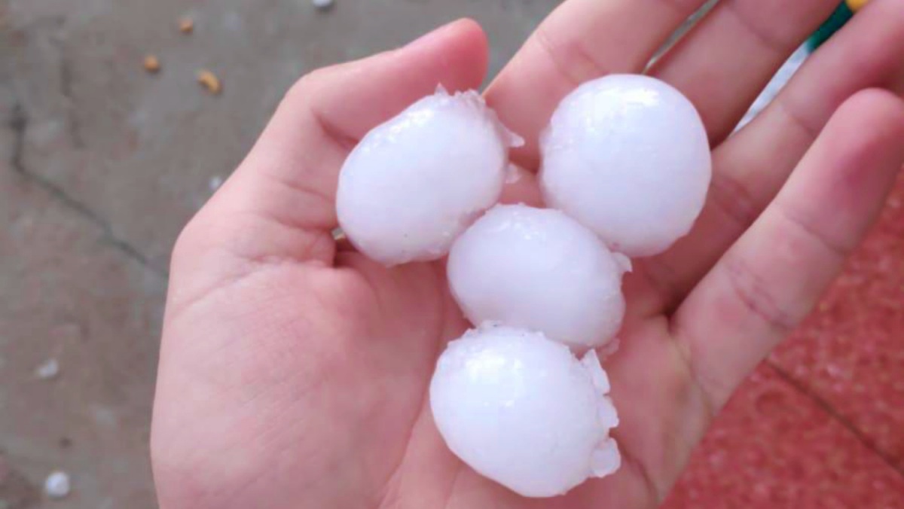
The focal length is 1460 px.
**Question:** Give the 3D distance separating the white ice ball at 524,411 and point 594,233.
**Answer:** 3.7 cm

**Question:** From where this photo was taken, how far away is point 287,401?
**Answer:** 25.1 cm

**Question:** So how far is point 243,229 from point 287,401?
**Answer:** 3.2 cm

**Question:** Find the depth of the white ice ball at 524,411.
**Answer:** 24.5 cm

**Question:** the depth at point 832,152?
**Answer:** 25.0 cm

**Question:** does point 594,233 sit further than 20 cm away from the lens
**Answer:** yes

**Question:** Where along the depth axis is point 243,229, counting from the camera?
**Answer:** 25.9 cm

